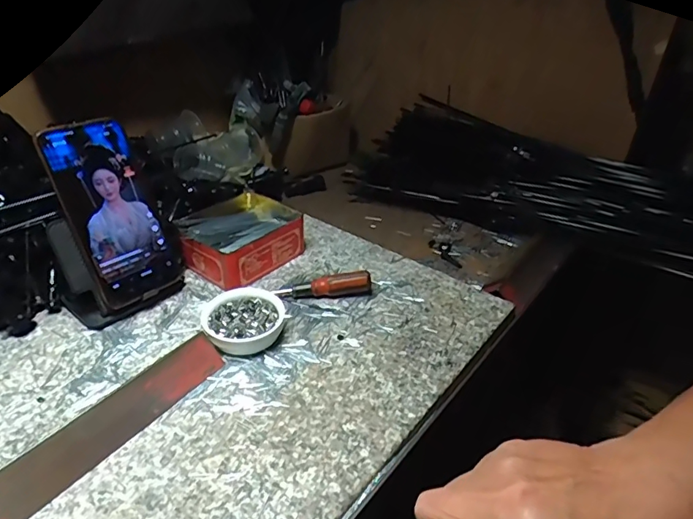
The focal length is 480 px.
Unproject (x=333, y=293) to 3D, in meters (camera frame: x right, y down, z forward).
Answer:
(-0.013, 0.036, 0.496)

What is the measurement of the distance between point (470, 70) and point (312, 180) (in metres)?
0.304

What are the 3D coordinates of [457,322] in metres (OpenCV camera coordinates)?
(0.110, 0.063, 0.471)

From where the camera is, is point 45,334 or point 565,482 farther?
point 45,334

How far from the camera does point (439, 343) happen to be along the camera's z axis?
1.461 feet

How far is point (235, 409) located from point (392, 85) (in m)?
0.671

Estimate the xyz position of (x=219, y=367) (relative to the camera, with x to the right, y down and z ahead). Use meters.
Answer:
(-0.110, 0.093, 0.410)

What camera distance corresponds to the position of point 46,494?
308mm

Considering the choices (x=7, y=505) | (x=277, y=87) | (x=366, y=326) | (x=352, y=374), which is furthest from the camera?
(x=277, y=87)

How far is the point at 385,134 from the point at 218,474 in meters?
0.633

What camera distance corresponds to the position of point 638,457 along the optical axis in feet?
0.769

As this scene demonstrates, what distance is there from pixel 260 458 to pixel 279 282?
21.8 cm

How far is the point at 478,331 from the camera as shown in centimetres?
46.3

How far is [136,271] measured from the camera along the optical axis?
0.461m

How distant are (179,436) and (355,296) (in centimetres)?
21.9

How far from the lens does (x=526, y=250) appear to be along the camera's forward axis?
62.7 centimetres

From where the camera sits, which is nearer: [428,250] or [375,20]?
[428,250]

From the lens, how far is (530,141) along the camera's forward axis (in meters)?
0.695

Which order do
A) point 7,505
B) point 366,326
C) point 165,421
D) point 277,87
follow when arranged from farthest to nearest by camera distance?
point 277,87 > point 366,326 > point 165,421 > point 7,505

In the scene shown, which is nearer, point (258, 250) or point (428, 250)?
point (258, 250)

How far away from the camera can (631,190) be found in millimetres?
604

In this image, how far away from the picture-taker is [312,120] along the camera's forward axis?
771mm

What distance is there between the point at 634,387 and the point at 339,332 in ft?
2.949
